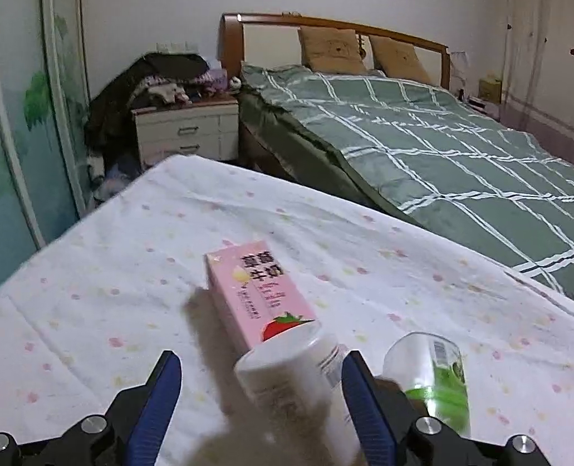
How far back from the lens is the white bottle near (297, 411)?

I'd say 12.3 centimeters.

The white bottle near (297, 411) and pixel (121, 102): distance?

About 199.9 centimeters.

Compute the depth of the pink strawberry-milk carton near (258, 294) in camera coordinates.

Around 22.0 centimeters.

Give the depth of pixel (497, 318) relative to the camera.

The depth is 26.0 centimeters.

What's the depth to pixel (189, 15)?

179.0 centimeters from the camera.

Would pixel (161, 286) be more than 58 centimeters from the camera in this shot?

no

